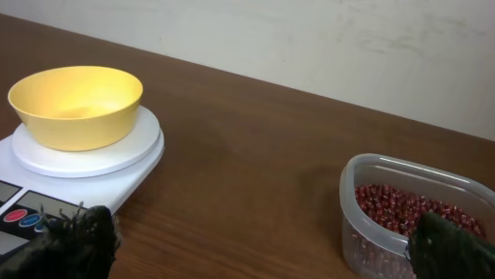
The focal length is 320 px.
The gripper must shift which way to line up with the bowl @ x=74, y=102, left or right?
Left, that's it.
To line the hand up with the container @ x=373, y=245, how far left or right, and how far up or down?
8.4 cm right and 12.9 cm down.
Can you tell me the distance from the gripper's fingers to the scale @ x=21, y=176?
approx 29.9 cm
How far apart sideways are the gripper tips and the round white platform @ x=51, y=163, and in what direction?
20.3 cm left, more or less.
Along the gripper's pointing direction, would the container @ x=373, y=245 lie beyond a 5 cm advance? True or false?
true
